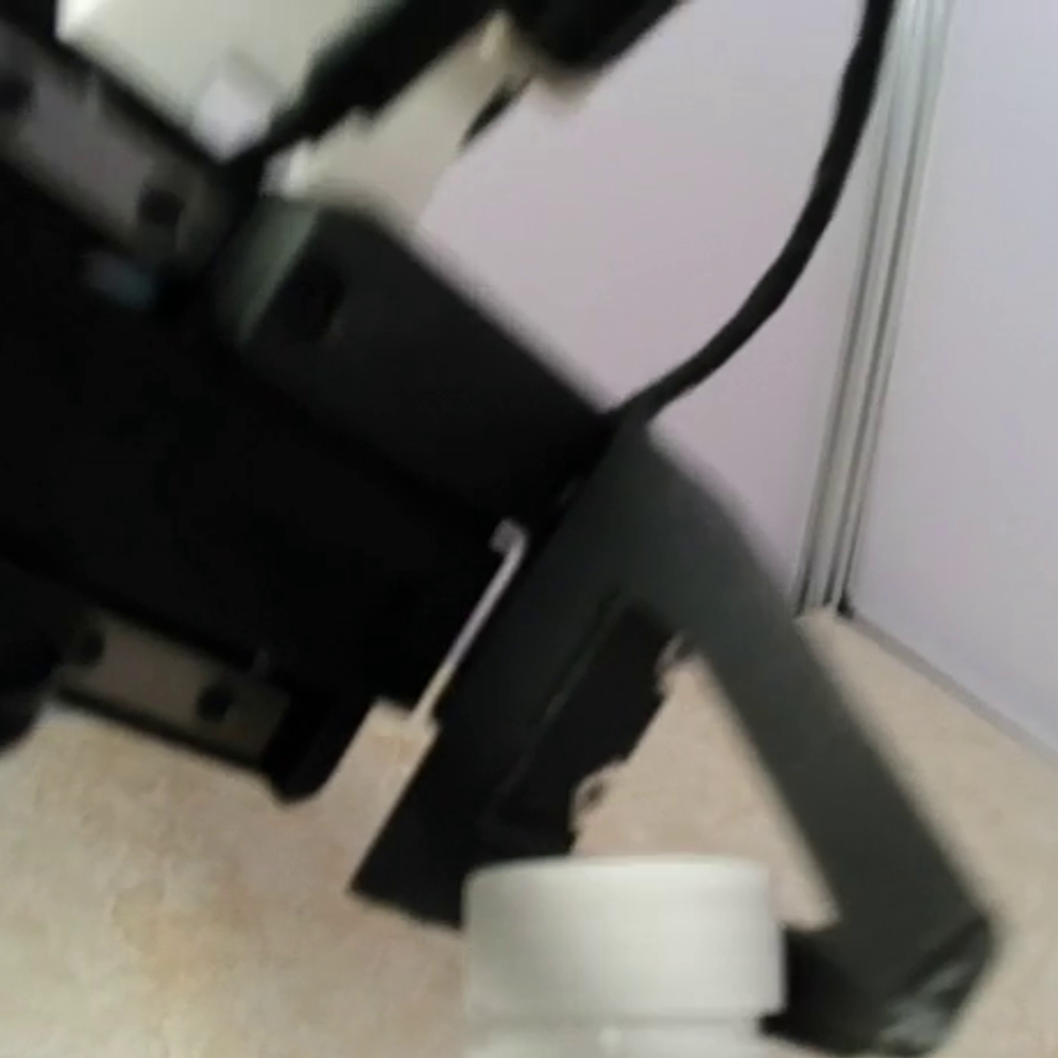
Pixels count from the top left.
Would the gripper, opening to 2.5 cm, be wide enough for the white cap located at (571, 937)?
yes
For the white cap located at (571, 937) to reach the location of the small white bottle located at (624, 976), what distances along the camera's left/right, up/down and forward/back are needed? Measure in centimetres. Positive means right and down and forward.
0.4, 0.2, -0.2
